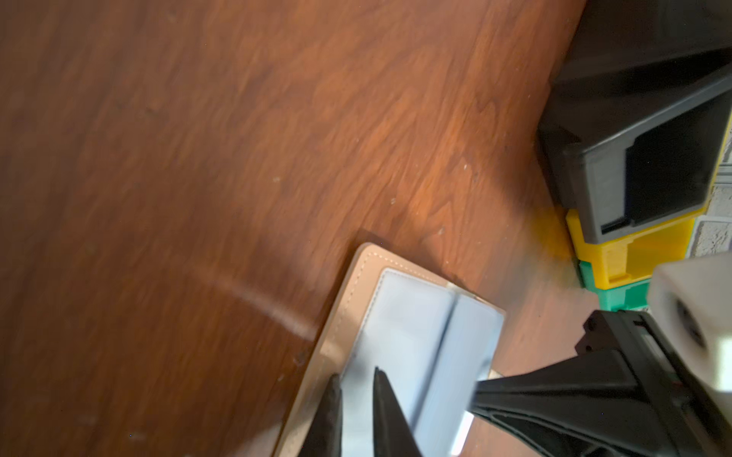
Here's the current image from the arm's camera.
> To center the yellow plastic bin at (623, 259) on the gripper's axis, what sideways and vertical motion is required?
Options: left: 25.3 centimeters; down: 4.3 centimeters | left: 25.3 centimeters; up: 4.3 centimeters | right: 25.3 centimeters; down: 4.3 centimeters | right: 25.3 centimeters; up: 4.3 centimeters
right: 25.3 centimeters; down: 4.3 centimeters
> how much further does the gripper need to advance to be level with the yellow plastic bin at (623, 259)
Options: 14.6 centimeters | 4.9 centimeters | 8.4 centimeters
14.6 centimeters
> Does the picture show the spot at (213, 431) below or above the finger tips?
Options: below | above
below
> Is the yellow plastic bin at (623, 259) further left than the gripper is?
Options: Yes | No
No
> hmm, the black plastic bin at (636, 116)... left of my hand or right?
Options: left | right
right
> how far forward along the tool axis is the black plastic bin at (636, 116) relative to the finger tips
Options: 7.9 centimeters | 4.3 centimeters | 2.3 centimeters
7.9 centimeters
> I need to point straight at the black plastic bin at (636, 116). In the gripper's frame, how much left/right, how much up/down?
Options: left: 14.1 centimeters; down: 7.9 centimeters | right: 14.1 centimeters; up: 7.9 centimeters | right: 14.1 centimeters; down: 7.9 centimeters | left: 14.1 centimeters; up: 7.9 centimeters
right: 14.1 centimeters; up: 7.9 centimeters
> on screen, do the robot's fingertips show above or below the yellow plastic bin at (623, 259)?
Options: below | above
below
